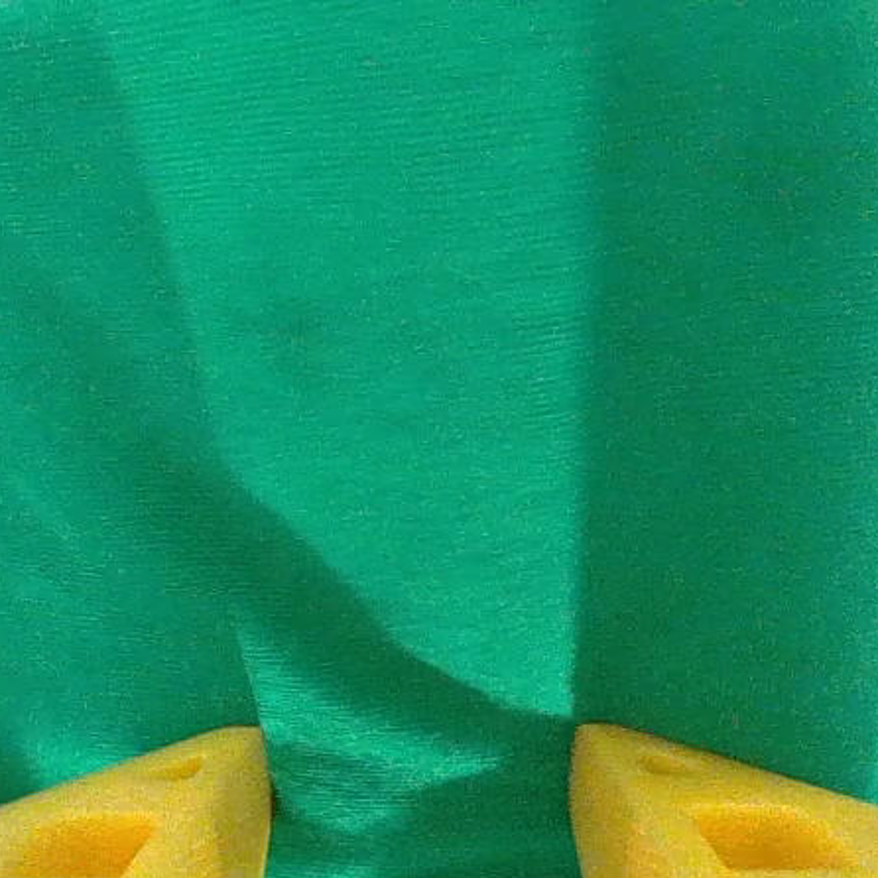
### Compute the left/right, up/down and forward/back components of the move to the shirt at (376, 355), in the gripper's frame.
5 mm left, 48 mm up and 10 mm forward

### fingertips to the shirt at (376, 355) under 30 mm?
no

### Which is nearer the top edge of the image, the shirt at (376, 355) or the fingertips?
the shirt at (376, 355)

